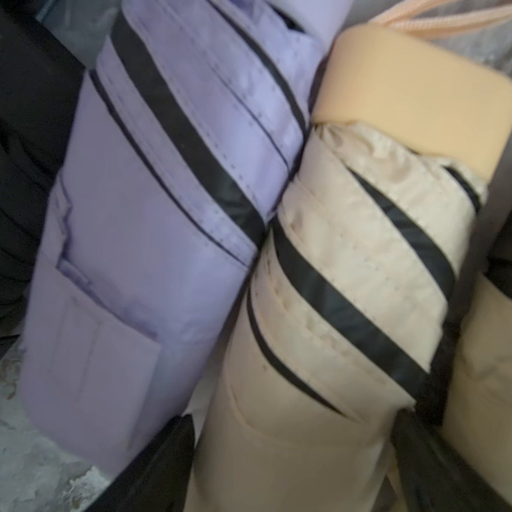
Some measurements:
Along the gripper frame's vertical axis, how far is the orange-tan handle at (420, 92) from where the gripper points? 9.1 cm up
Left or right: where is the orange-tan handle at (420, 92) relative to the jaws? right
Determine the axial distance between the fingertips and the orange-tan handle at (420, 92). roughly 1.9 cm
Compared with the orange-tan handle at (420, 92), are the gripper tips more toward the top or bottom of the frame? bottom
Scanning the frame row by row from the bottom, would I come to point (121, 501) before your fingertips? yes
